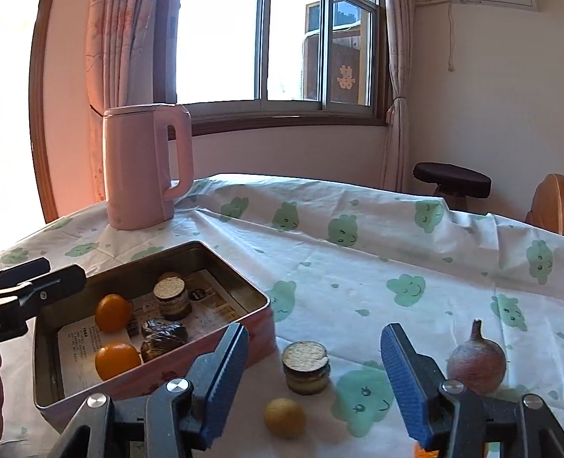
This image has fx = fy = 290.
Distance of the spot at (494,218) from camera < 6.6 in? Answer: No.
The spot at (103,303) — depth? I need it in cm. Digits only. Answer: 23.2
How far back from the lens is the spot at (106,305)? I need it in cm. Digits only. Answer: 23.1
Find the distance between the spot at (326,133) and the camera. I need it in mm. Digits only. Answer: 1790
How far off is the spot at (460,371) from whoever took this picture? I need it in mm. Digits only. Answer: 154
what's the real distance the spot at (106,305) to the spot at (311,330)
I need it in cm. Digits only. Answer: 19.6
